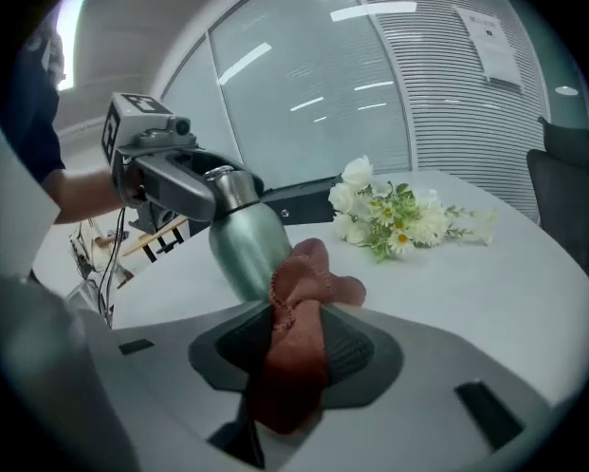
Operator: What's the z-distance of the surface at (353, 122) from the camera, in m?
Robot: Roughly 0.605 metres.
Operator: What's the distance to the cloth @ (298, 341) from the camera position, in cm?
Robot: Roughly 8.8 centimetres.
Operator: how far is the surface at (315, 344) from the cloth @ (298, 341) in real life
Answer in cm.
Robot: Roughly 1.2 centimetres.
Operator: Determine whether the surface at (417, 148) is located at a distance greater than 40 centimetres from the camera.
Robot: Yes.
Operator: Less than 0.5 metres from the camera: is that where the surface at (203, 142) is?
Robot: No.
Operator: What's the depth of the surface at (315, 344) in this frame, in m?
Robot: Roughly 0.087 metres.
